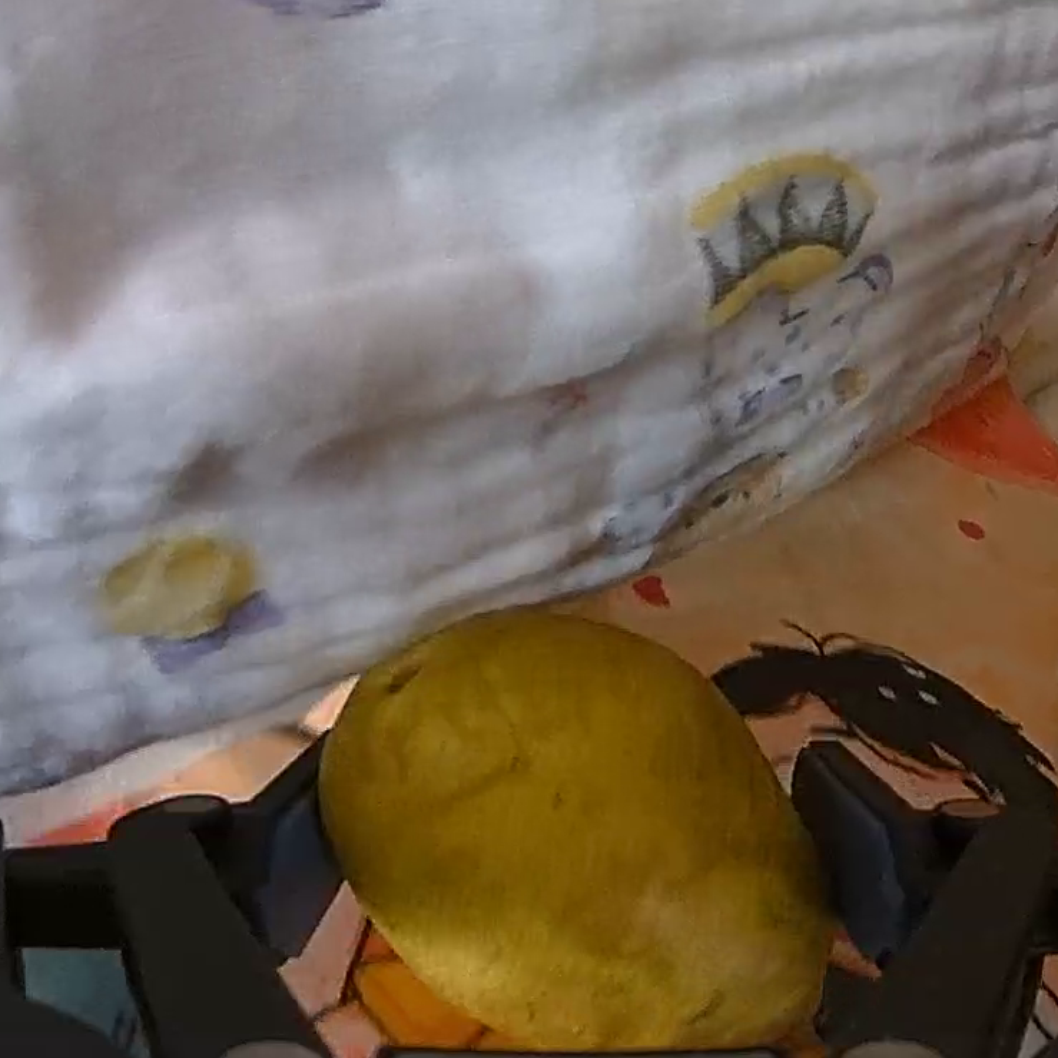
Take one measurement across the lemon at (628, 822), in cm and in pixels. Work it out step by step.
Actual span ~ 4.8 cm
Edges: (396, 951), (761, 749)
Apparent span = sqrt((761 - 396)**2 + (951 - 749)**2) = 417 px
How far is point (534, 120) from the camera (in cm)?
9.2
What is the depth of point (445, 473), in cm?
10.8
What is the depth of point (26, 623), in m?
0.09
